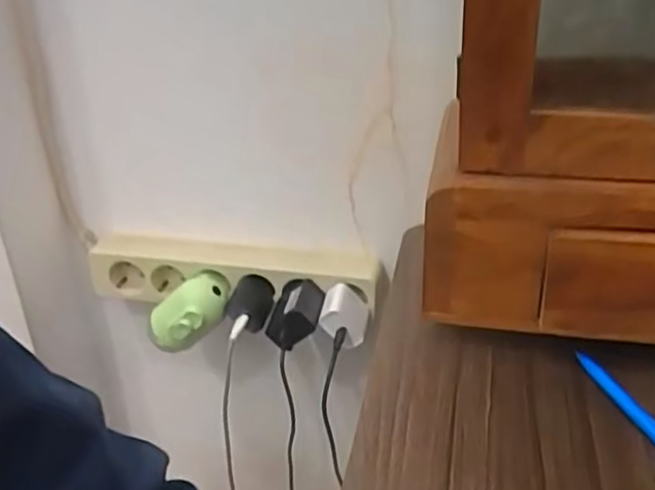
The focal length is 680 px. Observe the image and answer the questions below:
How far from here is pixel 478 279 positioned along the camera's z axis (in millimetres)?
427

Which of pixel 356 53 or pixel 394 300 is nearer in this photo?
pixel 356 53

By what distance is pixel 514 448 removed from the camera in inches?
15.02

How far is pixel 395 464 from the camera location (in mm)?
372

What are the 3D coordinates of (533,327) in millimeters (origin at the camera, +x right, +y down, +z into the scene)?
(131, 53, 434)

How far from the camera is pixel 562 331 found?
422mm

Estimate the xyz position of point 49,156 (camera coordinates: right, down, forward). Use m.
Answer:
(-0.285, -0.090, 0.704)

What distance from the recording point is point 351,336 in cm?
60.7

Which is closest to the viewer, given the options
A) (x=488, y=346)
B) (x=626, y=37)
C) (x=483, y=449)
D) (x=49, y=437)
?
(x=49, y=437)

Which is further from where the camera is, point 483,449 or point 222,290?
point 222,290

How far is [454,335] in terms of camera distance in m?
0.455

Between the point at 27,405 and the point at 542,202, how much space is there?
29.1 cm

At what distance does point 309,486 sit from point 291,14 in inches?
22.71

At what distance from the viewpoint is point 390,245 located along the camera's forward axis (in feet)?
2.160

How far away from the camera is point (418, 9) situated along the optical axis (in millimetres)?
521

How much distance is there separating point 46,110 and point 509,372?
509 mm

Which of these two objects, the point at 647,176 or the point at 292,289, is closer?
the point at 647,176

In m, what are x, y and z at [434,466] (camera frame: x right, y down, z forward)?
(0.058, 0.119, 0.368)

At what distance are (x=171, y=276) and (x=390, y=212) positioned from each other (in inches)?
9.30

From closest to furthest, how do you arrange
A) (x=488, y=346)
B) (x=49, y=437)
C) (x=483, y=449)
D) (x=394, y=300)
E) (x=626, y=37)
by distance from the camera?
(x=49, y=437) → (x=483, y=449) → (x=488, y=346) → (x=394, y=300) → (x=626, y=37)

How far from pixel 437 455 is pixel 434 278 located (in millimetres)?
112

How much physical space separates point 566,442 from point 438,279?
0.121 metres

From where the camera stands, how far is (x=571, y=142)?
0.389m
